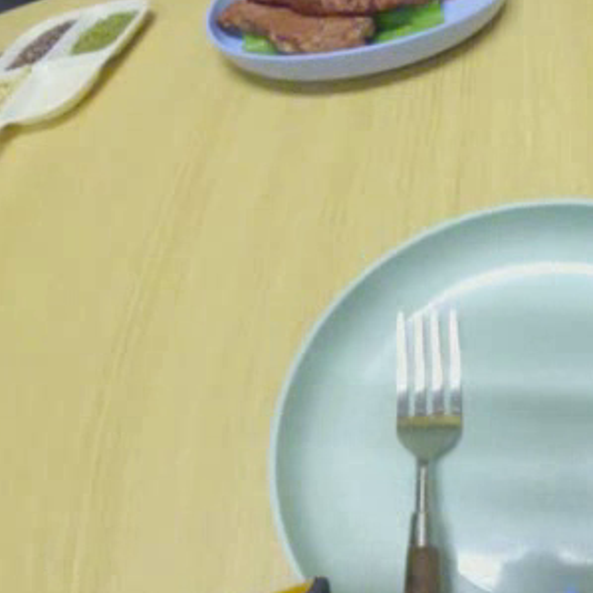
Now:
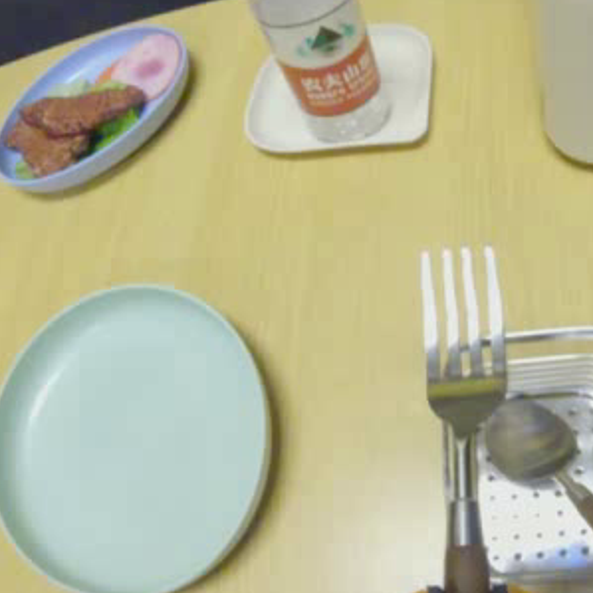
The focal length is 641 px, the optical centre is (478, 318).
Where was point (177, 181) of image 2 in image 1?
[538, 89]
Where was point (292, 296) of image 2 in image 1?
out of view
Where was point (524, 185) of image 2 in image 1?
out of view
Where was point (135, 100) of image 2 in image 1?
out of view
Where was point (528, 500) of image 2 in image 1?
out of view
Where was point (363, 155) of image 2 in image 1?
out of view
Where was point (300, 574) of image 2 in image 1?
out of view
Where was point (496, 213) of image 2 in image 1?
out of view
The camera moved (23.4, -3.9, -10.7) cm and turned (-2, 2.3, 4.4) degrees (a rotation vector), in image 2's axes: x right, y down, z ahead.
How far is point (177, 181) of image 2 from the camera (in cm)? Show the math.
In image 1: (538, 89)
Lens distortion: too large to triangulate
Estimated depth ≈ 43.2 cm
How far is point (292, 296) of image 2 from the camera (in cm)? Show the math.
In image 1: out of view, so can't triangulate
Estimated depth ≈ 37.6 cm
